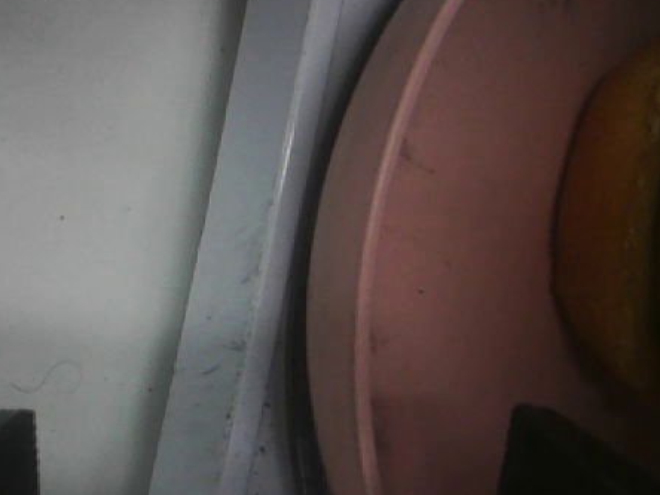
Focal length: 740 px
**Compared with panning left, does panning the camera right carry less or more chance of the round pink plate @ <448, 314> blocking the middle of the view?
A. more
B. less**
A

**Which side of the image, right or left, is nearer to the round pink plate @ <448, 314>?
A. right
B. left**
A

